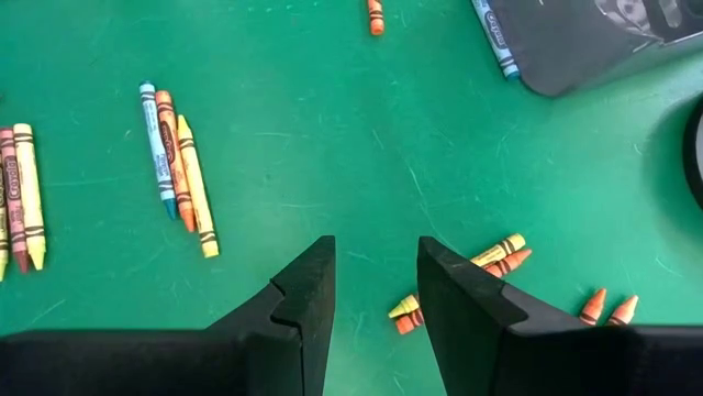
- Which side of the photo, top or bottom, should a crop start from so that the orange crayon at (165, 102) disappears before the yellow crayon at (203, 219)?
1: top 2: bottom
- 1: top
- Sorting by position in the frame with the highest in the image listed first, which of the blue crayon at (147, 89) or the yellow crayon at (203, 219) comes first?
1: the yellow crayon 2: the blue crayon
- 2: the blue crayon
